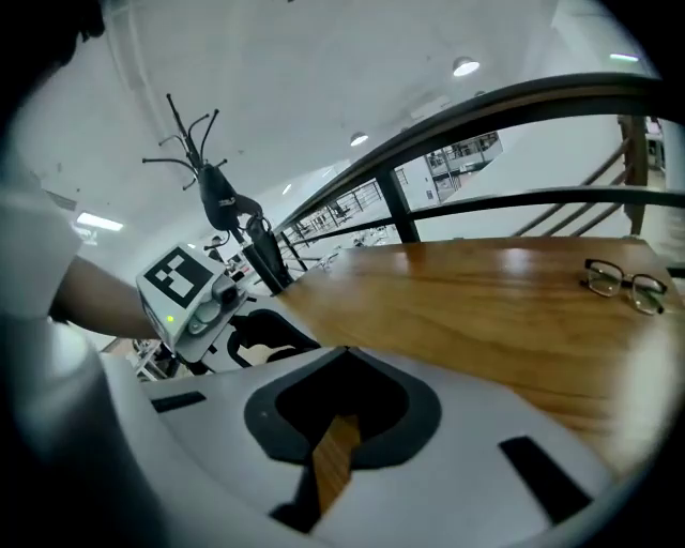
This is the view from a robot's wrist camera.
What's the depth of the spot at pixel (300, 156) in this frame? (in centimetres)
The spot at pixel (300, 156) sits about 397.2 centimetres away.
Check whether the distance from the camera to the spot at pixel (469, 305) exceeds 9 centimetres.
yes
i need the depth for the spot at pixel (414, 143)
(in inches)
Roughly 13.1 inches from the viewpoint.
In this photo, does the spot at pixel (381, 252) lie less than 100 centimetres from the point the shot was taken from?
yes
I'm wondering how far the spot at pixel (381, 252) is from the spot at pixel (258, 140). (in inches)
I'd say 169.9 inches.
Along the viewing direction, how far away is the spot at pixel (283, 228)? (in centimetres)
Looks like 142.7 centimetres.
